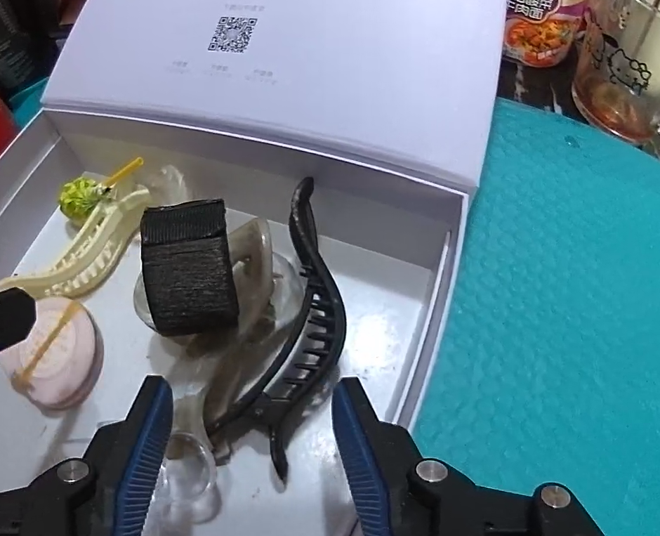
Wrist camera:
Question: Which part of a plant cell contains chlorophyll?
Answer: The chloroplast

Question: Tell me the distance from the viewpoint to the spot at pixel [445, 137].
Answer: 145 mm.

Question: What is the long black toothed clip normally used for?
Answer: Holding hair in place

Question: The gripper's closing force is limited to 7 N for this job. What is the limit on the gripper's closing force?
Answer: The gripper's closing force is limited to 7 N.

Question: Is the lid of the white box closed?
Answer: No, it's open

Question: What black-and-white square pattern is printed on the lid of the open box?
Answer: A QR code

